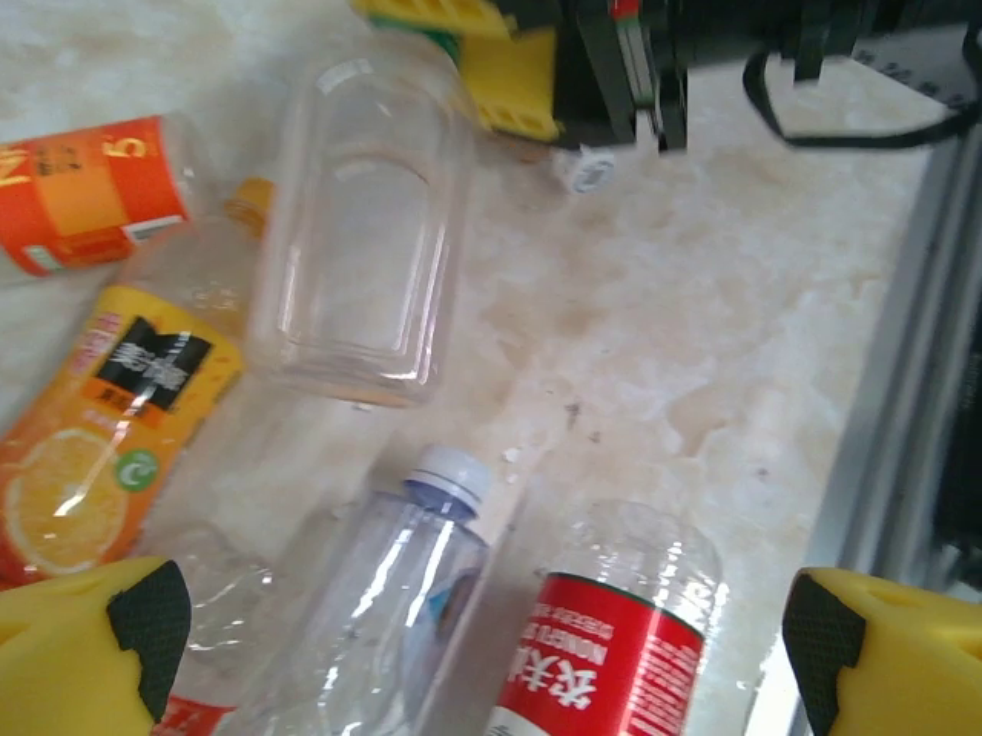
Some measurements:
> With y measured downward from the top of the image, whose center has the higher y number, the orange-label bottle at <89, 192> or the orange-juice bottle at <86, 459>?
the orange-juice bottle
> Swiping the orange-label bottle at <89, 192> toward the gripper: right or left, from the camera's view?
right
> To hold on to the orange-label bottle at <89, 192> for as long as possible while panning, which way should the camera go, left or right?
left
